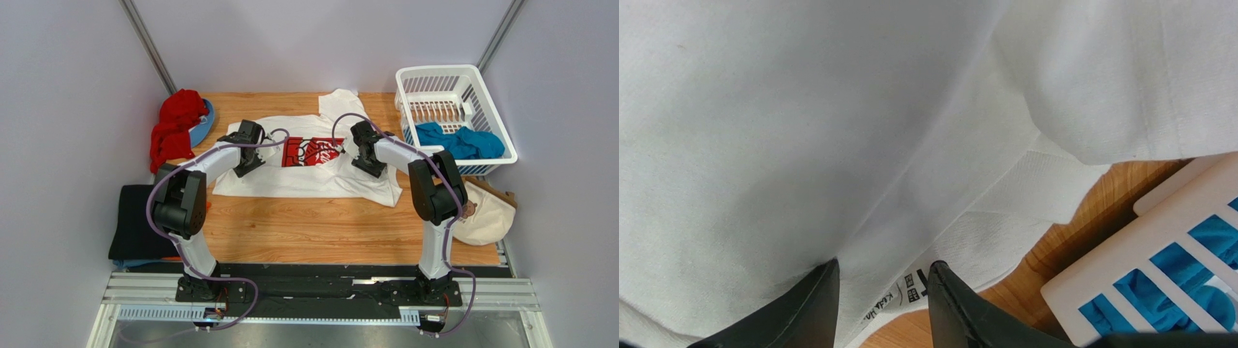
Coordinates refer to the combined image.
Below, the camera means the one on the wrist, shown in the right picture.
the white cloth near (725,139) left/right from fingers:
Left: 3.9 centimetres.
